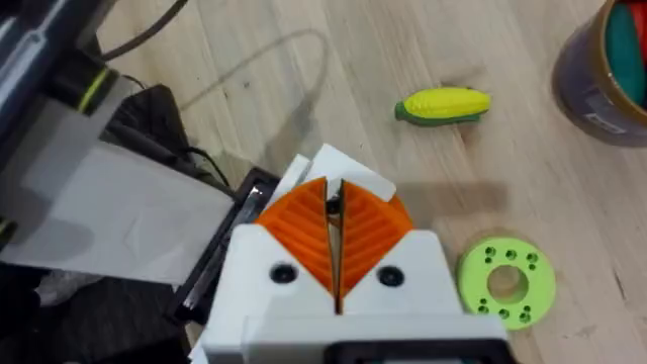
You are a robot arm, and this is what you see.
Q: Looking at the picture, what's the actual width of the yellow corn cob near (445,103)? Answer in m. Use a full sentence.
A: The yellow corn cob near (445,103) has a width of 0.036 metres.
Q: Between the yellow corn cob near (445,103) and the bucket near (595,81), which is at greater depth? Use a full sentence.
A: Of the yellow corn cob near (445,103) and the bucket near (595,81), the one farther from the camera is the yellow corn cob.
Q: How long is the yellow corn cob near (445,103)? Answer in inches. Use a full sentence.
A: The object referred to as the yellow corn cob near (445,103) is roughly 3.5 inches long.
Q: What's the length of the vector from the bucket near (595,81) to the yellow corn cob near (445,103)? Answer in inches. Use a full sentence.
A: Taking depth into account, the bucket near (595,81) and the yellow corn cob near (445,103) are 4.5 inches apart.
